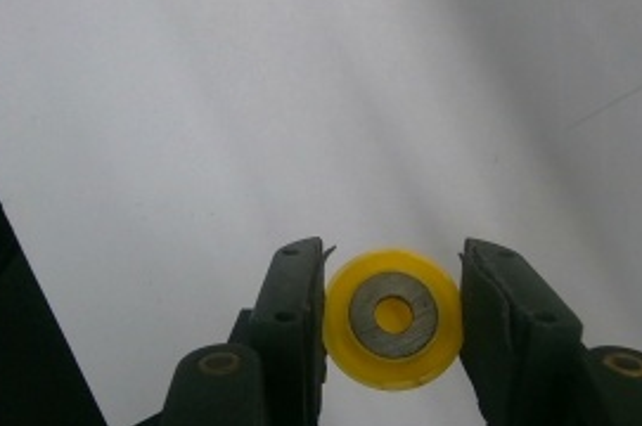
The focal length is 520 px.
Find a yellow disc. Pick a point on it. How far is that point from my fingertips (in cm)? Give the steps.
Where the fingertips would meet: pixel (392, 299), depth ≈ 11.2 cm
Yellow disc: pixel (389, 346), depth ≈ 8.6 cm
Ahead = object depth - fingertip depth = 8.6 - 11.2 = -2.6 cm
Right of the fingertips ≈ -0.3 cm
Down from the fingertips ≈ 0.6 cm
Straight-line distance = √(ahead² + right² + down²) = √((-2.6)² + (-0.3)² + 0.6²) = 2.7 cm
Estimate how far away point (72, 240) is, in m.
0.206
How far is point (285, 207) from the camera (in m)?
0.201
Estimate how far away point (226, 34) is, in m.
0.206
